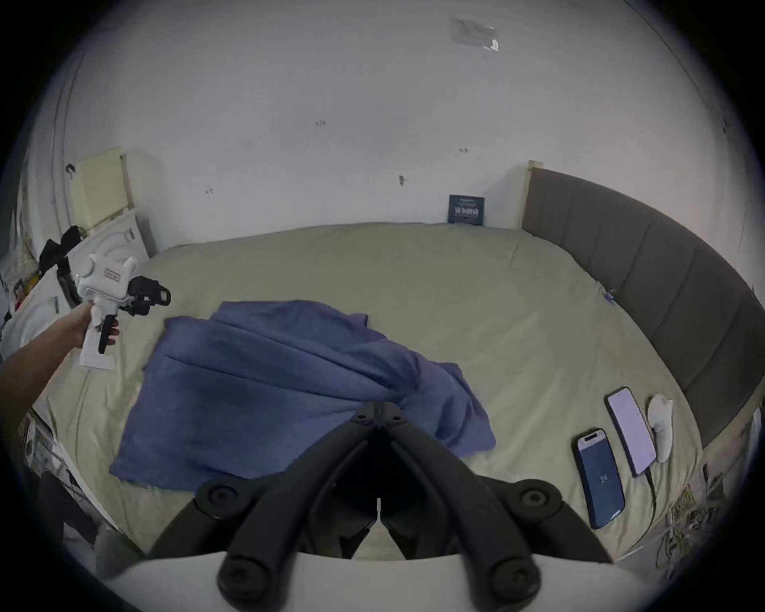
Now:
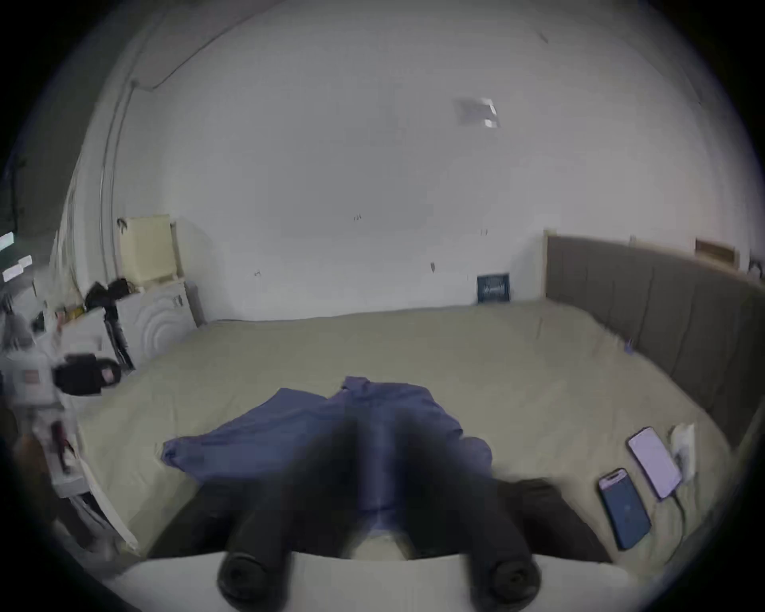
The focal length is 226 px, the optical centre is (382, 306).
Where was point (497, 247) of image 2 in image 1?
[475, 167]
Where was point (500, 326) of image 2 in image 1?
[470, 248]
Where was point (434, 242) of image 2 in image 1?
[406, 153]
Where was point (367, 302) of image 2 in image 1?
[326, 215]
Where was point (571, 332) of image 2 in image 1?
[548, 268]
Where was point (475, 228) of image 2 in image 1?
[454, 144]
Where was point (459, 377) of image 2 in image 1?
[421, 296]
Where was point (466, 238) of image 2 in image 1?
[442, 153]
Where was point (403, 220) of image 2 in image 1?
[372, 127]
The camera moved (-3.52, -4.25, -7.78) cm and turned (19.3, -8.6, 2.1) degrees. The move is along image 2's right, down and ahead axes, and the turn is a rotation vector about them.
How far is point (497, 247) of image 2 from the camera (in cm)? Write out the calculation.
Same point in image 1: (475, 167)
Lens distortion: too large to triangulate
Depth by eye ≈ 99.4 cm
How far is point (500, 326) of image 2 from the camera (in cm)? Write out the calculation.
Same point in image 1: (470, 248)
Lens distortion: too large to triangulate
Depth by eye ≈ 78.5 cm
